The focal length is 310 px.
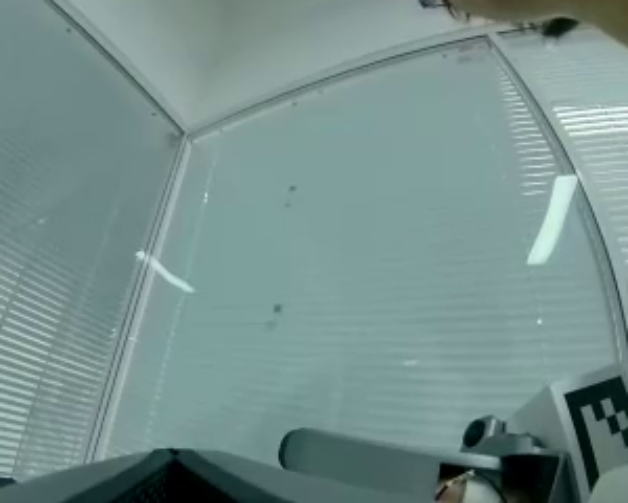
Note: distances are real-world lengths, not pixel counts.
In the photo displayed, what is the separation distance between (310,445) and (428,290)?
56.5cm

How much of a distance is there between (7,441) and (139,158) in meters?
0.970

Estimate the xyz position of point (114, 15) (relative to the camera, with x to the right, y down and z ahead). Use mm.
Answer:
(-631, -923, 898)

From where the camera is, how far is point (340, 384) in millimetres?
605

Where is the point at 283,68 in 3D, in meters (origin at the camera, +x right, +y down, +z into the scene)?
(-0.076, -0.742, 1.255)

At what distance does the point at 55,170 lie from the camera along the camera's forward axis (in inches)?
25.30

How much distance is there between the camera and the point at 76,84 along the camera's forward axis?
732mm

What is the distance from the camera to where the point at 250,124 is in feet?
3.780

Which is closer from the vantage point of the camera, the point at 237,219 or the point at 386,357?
the point at 386,357

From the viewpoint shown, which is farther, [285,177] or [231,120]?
[231,120]

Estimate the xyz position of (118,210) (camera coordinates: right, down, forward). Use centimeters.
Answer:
(-58.3, -14.6, 84.7)

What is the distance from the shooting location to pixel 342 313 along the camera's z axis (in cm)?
68.2

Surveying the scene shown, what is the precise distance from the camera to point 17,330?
48.5cm

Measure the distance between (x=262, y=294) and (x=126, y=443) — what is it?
1.787ft

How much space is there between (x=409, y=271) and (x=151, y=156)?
36.02 inches

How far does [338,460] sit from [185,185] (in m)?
1.144

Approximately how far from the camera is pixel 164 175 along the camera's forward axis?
3.558 feet

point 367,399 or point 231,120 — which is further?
point 231,120

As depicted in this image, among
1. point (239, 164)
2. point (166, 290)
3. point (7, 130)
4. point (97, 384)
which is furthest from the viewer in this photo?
point (239, 164)

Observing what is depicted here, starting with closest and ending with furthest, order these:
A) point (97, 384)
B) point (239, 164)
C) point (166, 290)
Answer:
point (97, 384)
point (166, 290)
point (239, 164)

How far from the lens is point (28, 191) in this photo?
21.96 inches

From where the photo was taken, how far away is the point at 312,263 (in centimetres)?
76.5

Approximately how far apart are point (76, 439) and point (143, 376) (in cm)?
26.7
